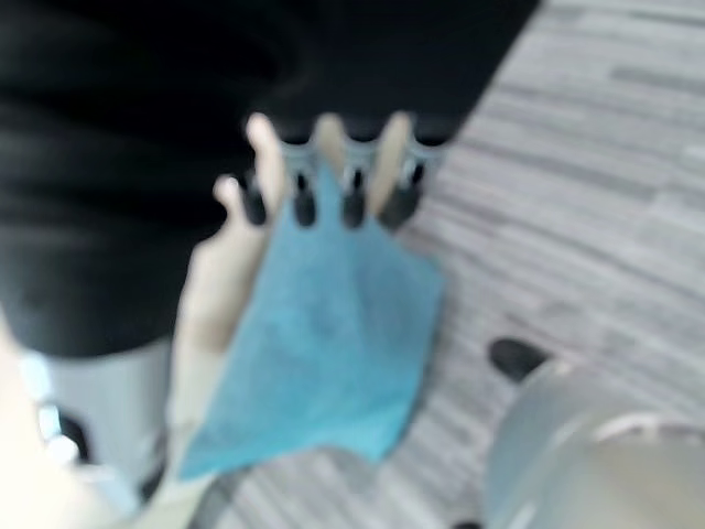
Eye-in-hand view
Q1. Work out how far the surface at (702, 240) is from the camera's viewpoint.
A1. approximately 0.506 metres

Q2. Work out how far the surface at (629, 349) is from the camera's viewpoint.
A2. approximately 0.518 metres

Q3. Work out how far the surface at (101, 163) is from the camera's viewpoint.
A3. approximately 0.064 metres

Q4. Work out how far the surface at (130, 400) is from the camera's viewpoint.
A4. approximately 0.128 metres

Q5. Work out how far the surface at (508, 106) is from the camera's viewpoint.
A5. approximately 0.708 metres

